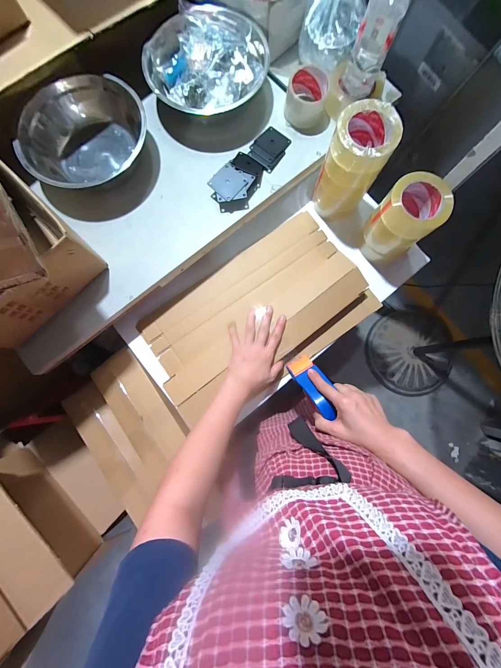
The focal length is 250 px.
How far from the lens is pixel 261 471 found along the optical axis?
38.6 centimetres

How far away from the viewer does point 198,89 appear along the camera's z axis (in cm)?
51.7

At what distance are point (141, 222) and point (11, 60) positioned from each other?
30.4 cm

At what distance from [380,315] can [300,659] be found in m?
1.393

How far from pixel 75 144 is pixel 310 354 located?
69.3 centimetres

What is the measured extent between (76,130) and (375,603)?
32.72 inches

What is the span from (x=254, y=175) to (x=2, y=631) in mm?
873

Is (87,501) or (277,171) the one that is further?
(87,501)

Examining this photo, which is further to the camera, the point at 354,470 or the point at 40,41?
the point at 40,41

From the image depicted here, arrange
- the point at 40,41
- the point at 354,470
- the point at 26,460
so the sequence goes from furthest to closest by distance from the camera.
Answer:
the point at 26,460 → the point at 40,41 → the point at 354,470

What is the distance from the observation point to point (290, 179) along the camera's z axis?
55.1cm

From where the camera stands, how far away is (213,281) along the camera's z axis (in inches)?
23.83

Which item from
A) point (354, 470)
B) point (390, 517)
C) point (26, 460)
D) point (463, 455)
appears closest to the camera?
point (390, 517)

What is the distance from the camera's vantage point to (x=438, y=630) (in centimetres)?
14.5

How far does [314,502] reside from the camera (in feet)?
0.814

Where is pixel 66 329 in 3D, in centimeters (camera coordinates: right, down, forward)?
(-37.3, -0.9, 50.8)

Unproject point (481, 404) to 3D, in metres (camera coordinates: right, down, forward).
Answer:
(1.200, 0.364, 1.306)

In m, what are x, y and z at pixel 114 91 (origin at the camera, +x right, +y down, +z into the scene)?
(-0.259, -0.462, 0.480)

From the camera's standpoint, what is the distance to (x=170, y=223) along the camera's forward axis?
538mm

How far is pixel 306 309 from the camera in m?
0.551

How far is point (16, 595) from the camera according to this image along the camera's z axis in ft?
1.305

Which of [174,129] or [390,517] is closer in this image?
[390,517]
